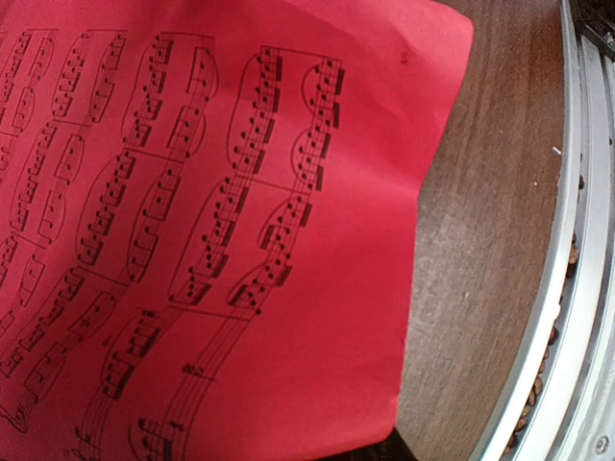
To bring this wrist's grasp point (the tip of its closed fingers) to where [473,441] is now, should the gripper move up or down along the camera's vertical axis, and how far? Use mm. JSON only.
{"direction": "down", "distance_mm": 25}

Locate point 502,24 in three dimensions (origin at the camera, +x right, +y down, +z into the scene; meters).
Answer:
(0.123, -0.142, 0.156)

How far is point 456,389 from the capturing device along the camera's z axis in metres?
0.102

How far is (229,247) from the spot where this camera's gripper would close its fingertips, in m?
0.058

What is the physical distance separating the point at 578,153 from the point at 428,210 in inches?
4.63

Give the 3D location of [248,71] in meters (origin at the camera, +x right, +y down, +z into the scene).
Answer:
(-0.026, -0.065, 0.111)

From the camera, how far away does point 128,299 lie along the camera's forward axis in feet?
0.288

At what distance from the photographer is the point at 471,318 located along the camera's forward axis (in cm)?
10.9

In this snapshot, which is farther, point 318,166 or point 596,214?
point 596,214

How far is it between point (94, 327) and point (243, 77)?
0.102m

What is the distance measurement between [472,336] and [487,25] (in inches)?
7.21

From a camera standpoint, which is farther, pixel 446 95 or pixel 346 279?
pixel 446 95

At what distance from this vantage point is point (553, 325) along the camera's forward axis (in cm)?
11.3

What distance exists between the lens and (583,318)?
115mm

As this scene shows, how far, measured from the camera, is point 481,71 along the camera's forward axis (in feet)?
0.457

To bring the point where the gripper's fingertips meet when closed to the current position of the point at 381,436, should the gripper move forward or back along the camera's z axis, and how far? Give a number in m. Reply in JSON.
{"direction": "back", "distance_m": 0.027}

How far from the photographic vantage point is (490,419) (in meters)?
0.101

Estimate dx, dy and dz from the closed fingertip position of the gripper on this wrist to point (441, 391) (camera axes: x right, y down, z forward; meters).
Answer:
(0.044, 0.001, 0.008)

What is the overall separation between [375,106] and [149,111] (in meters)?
0.086

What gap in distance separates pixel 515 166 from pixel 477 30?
3.70 inches

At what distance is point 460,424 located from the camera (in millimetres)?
100

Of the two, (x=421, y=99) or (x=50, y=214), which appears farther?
(x=421, y=99)

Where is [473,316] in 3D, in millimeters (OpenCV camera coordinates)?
(59, 28, 109)

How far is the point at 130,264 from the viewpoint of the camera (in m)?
0.093

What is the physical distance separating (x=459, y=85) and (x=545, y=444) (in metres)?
0.167
